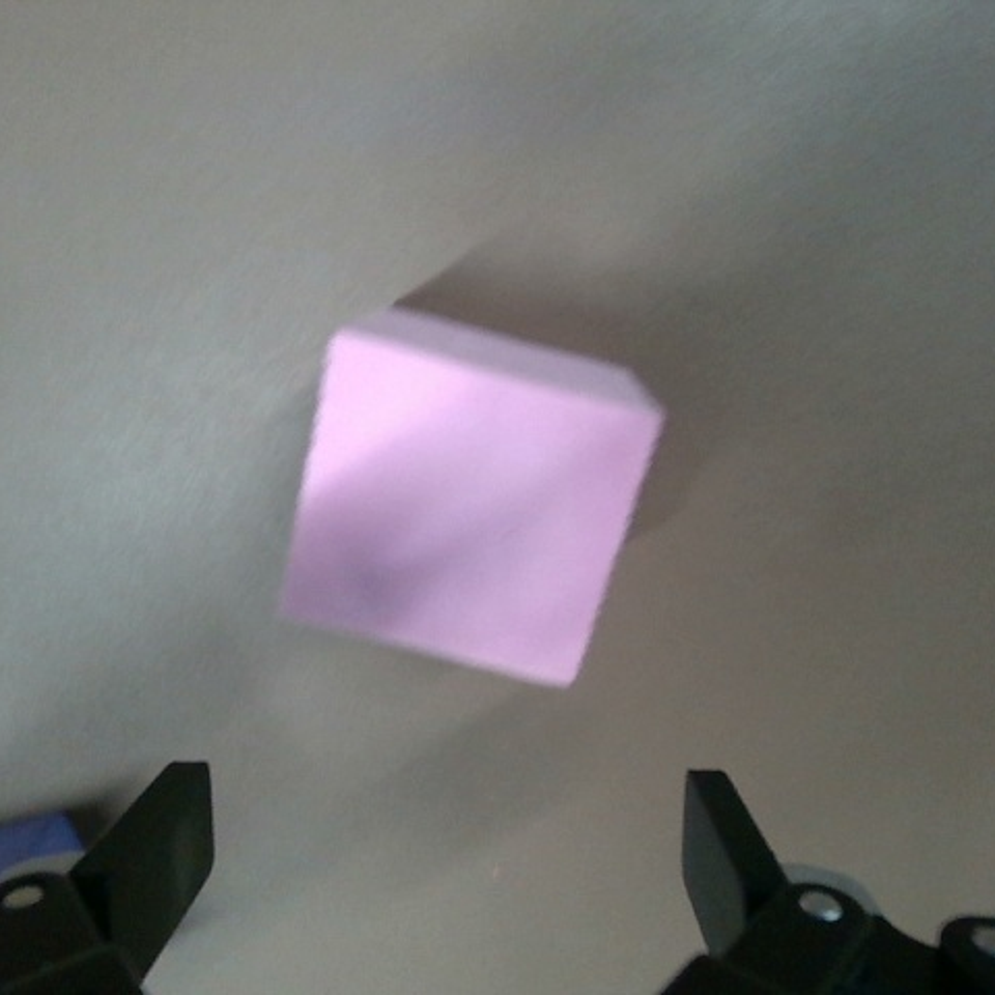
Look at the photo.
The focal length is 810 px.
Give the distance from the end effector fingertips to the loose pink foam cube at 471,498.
6.4 centimeters
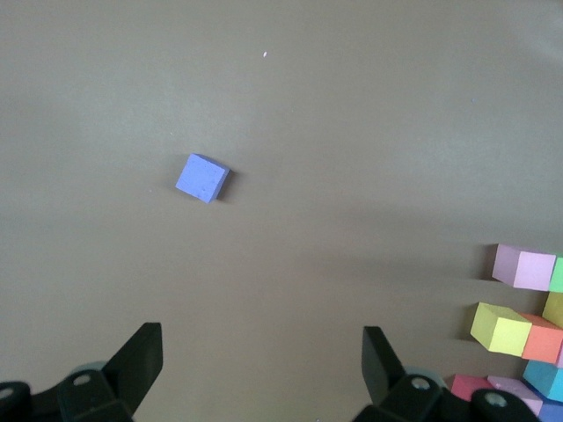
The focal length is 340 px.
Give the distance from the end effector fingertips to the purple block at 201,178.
41.0 centimeters
